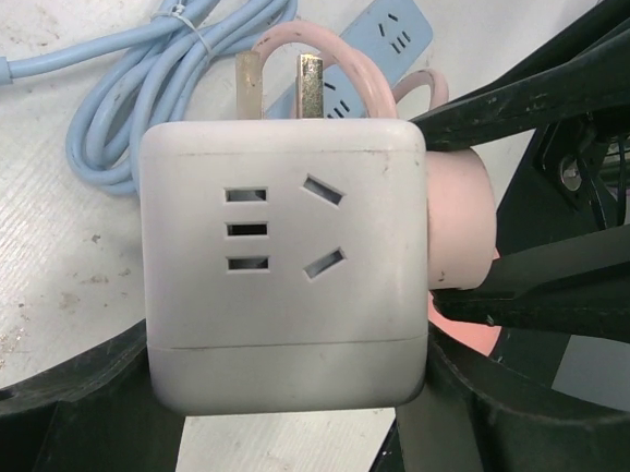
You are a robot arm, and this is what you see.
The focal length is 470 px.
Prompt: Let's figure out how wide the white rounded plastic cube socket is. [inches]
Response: 2.2 inches.

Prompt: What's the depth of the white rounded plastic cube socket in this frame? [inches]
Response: 3.5 inches.

